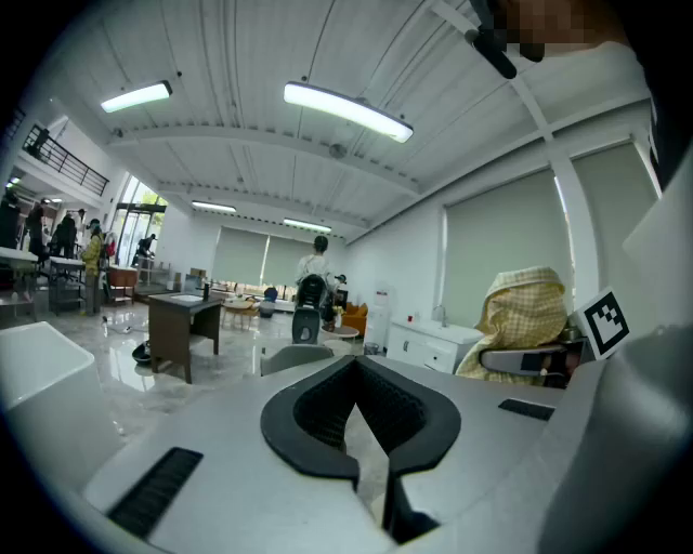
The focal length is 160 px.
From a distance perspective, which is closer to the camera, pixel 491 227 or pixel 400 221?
pixel 491 227

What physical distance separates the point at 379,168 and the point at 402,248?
1.45 metres

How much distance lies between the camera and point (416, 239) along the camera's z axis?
2.61 metres

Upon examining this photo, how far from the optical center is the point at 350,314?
413.6 cm

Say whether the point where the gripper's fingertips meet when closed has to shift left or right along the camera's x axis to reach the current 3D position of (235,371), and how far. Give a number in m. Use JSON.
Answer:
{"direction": "left", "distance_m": 1.282}

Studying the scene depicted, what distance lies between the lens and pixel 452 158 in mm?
1681

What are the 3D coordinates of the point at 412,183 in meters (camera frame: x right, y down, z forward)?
(0.975, -1.460, 2.277)

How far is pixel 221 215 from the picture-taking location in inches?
179.17

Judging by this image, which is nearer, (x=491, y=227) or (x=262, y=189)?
(x=491, y=227)

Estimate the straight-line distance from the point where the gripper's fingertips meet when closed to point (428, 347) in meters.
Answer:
1.72

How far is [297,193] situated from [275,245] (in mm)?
2446

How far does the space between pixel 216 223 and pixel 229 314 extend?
325.3 centimetres

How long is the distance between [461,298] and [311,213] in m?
3.48

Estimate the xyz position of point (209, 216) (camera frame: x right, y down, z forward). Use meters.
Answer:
(-4.806, -2.039, 4.419)

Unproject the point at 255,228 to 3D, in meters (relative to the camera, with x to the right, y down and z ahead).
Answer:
(-3.122, -1.567, 4.847)

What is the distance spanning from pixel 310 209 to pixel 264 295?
2952mm

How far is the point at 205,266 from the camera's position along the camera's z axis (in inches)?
172.89

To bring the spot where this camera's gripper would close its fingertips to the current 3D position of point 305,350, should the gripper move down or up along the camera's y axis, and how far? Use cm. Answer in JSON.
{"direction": "down", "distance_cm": 35.2}

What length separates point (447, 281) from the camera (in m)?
2.12

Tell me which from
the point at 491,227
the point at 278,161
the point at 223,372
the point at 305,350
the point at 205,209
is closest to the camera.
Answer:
the point at 305,350

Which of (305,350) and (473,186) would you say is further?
(473,186)

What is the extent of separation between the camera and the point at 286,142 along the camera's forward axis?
1.64 m

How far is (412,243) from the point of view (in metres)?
2.69

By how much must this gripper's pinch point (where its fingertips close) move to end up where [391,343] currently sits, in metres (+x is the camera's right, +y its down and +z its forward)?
(0.537, 0.830, 1.908)

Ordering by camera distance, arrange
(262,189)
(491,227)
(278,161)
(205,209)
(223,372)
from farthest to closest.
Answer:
(205,209), (262,189), (278,161), (491,227), (223,372)

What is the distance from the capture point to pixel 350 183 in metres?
2.69

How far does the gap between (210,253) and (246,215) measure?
5.820ft
